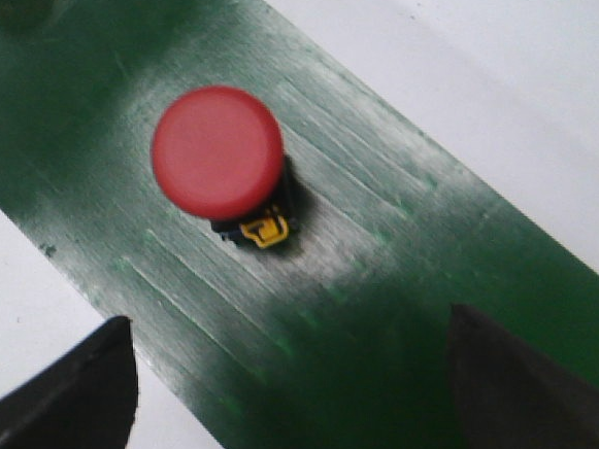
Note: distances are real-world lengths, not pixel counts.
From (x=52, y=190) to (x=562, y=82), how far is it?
0.859 feet

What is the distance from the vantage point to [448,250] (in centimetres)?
20.1

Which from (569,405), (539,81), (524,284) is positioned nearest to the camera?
(569,405)

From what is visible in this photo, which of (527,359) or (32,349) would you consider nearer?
(527,359)

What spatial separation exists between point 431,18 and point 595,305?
17.6 cm

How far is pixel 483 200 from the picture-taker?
202 mm

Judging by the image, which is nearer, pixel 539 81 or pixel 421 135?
pixel 421 135

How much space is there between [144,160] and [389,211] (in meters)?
0.11

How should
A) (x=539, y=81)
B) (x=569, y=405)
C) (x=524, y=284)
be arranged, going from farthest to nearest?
(x=539, y=81), (x=524, y=284), (x=569, y=405)

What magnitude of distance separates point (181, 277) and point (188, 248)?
0.01 m

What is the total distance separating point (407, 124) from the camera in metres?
0.21

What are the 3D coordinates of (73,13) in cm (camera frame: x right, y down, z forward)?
(-10.3, -9.6, 22.8)

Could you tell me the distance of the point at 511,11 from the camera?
0.932 ft

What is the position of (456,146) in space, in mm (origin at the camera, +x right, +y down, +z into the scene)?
(84, -42, 275)

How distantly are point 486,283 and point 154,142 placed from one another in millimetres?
134

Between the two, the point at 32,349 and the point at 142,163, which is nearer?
the point at 142,163

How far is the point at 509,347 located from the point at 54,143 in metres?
0.20

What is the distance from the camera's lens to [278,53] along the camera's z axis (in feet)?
0.71

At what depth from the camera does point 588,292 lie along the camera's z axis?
0.20m

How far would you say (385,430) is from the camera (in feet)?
0.64

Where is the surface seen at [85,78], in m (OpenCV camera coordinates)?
(-0.095, -0.065, 0.223)

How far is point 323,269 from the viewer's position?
0.670 feet

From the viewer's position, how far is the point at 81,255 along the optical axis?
8.39 inches
